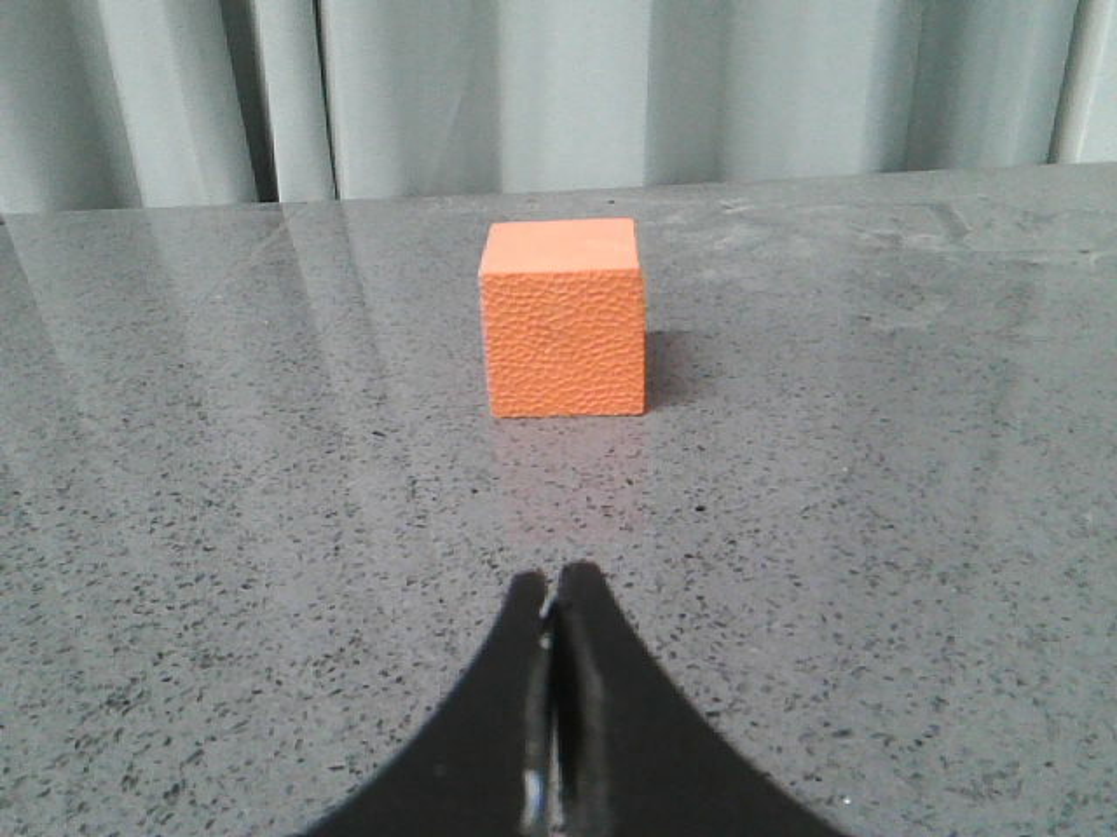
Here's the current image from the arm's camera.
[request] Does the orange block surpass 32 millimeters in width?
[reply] Yes.
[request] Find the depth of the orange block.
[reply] Approximately 305 millimeters.
